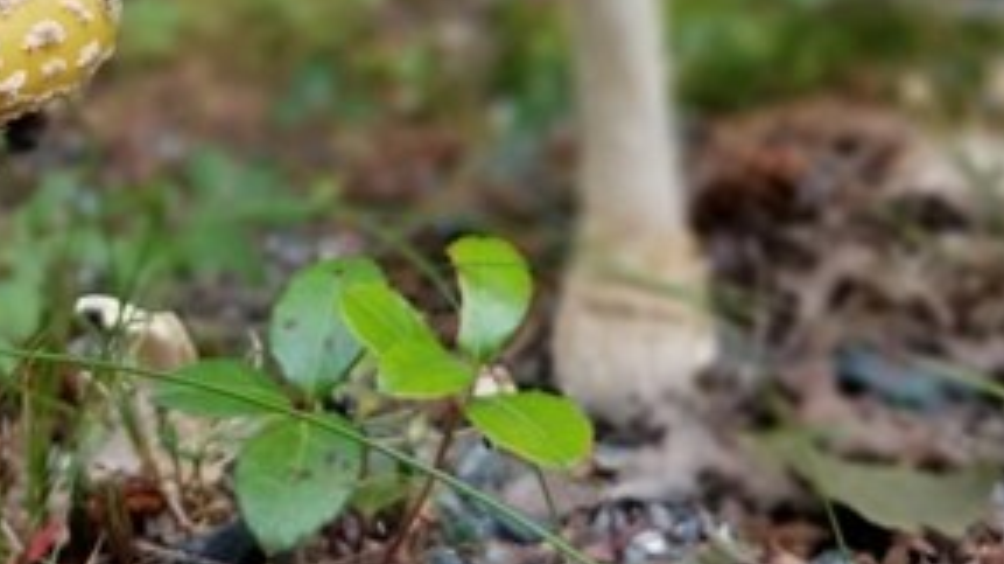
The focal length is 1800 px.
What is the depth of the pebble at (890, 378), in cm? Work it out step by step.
Edges: (837, 356), (952, 402)
Physical size ~ 2.4 cm
Size in pixels = sqrt((952 - 837)**2 + (402 - 356)**2) = 124 px
Depth = focal length * physical size / size in pixels = 1800 * 2.4 / 124 = 34.8 cm
